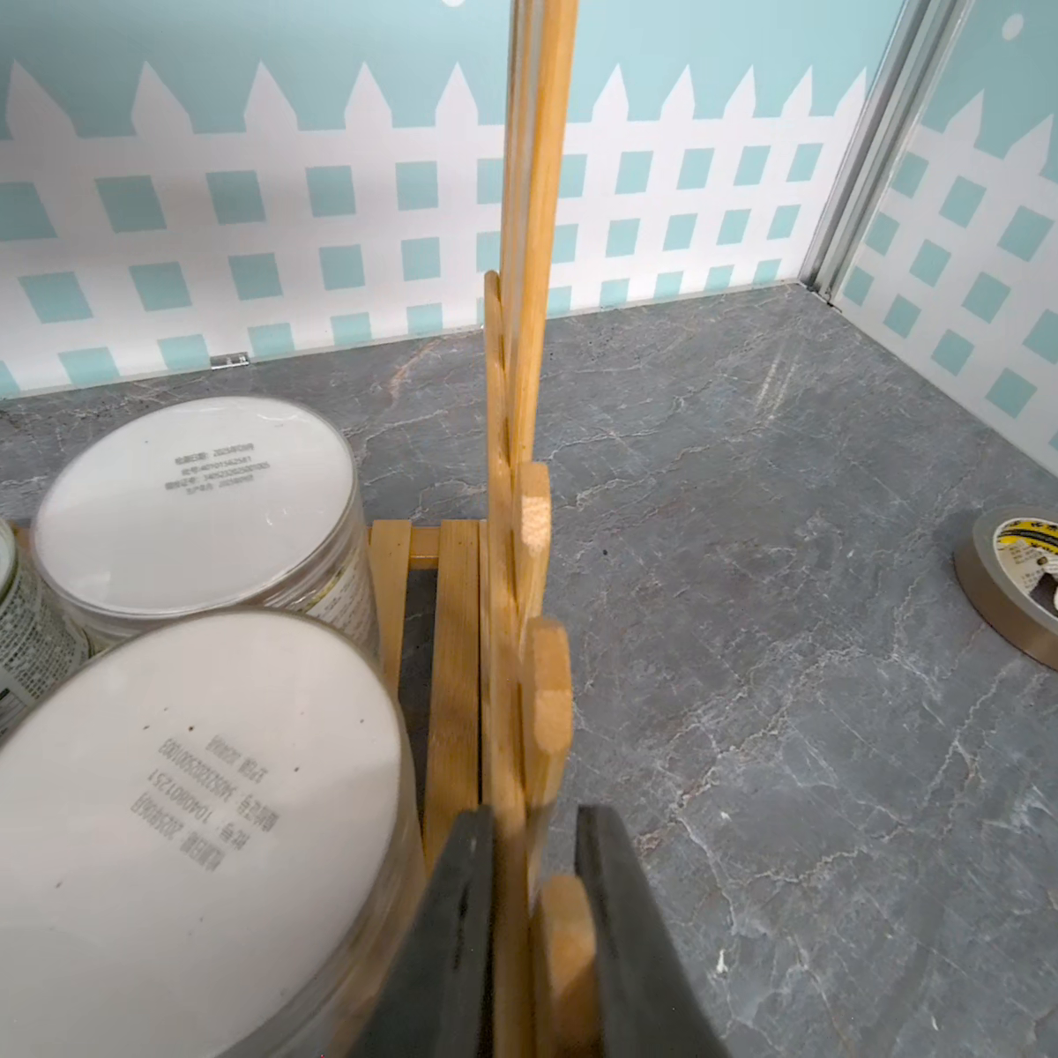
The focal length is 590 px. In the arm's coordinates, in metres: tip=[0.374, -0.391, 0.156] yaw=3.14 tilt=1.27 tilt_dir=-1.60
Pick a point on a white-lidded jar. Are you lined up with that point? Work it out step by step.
White-lidded jar: at (207, 512)
Spot straight below the gripper: (531, 846)
Error right in the image ≈ -0.089 m
Error up in the image ≈ 0.086 m
Image right, in the arm's axes = (cos(yaw), sin(yaw)) = (cos(3.14), sin(3.14)) = (-1.000, 0.002)
Image up, in the arm's axes = (-sin(yaw), cos(yaw)) = (-0.002, -1.000)
Move = error right × image right + error up × image up = -0.089 × (-1.000, 0.002) + 0.086 × (-0.002, -1.000) = (0.089, -0.086) m
Goal = tip + move = (0.374, -0.391) + (0.089, -0.086) = (0.463, -0.477) m
Distance to move = √(0.089² + (-0.086)²) = 0.124 m
Lined up (within 0.02 m)? 0.124 ≥ 0.02, so no
